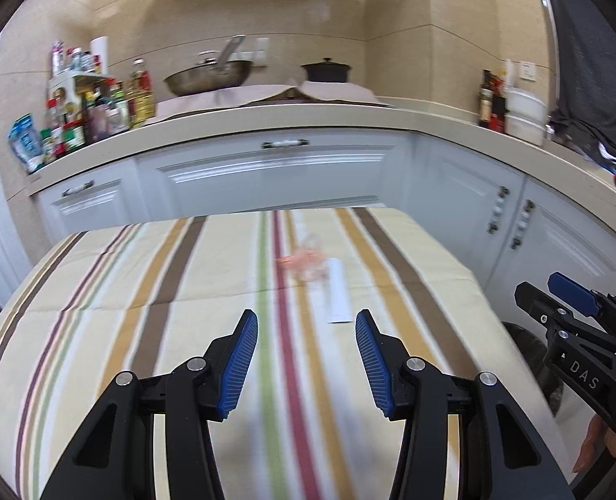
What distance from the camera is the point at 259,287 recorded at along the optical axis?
273 mm

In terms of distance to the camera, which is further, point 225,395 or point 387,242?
point 387,242

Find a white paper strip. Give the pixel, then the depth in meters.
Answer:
[338,294], 0.259 meters

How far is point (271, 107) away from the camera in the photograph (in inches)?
20.76

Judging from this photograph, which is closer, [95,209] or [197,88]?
[95,209]

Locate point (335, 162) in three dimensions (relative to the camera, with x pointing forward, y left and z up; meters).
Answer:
(0.670, -0.076, 0.242)

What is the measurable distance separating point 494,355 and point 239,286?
279 mm

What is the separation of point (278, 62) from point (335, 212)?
3.023ft

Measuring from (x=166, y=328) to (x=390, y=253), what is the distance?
0.283 metres

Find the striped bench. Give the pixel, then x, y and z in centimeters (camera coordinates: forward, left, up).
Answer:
[101,276], at (28.2, 30.6, -3.7)

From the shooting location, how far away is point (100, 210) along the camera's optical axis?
51.3 cm

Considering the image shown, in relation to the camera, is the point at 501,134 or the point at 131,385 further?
the point at 501,134

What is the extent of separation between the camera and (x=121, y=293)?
255 mm

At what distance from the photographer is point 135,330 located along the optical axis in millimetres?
210

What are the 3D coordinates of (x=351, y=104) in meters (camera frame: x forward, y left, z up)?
(0.613, -0.120, 0.403)

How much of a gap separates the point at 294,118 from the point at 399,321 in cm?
52.5

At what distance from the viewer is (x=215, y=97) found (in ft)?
1.979

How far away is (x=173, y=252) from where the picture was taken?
0.330 meters

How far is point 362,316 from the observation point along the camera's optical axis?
114 mm
